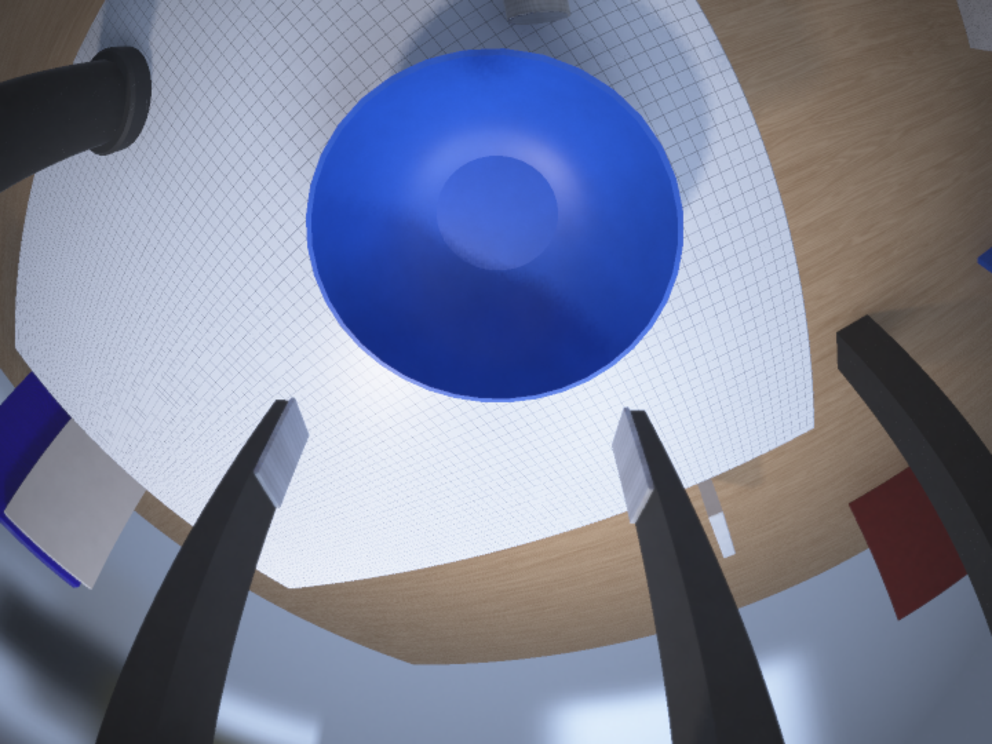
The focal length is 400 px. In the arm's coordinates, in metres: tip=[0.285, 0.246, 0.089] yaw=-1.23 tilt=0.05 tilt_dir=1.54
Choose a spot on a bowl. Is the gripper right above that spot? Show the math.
Bowl: pixel (495, 225)
Spot straight below the gripper: (489, 241)
Error right in the picture ≈ 0.004 m
Error up in the picture ≈ 0.011 m
Picture right, in the arm's axes = (cos(yaw), sin(yaw)) = (cos(-1.23), sin(-1.23)) = (0.334, -0.942)
Picture up, in the arm's axes = (-sin(yaw), cos(yaw)) = (0.942, 0.334)
Move = error right × picture right + error up × picture up = 0.004 × (0.334, -0.942) + 0.011 × (0.942, 0.334) = (0.012, 0.000) m
New position = tip + move = (0.285, 0.246) + (0.012, 0.000) = (0.297, 0.246) m
Length of the move = √(0.012² + 0.000²) = 0.012 m
Lined up (within 0.02 m)? 0.012 < 0.02, so yes
